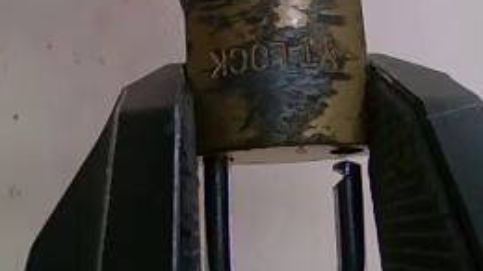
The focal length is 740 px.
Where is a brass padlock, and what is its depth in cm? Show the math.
Pixel: (275, 45)
Opposite edges: (188, 69), (365, 69)
Size in pixels = 365 - 188 = 177 px
Actual size ~ 2.2 cm
Distance from the camera = focal length * actual size / size in pixels = 740 * 2.2 / 177 = 9.2 cm
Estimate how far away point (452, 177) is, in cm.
6.7
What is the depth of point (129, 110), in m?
0.082
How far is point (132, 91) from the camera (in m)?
0.089
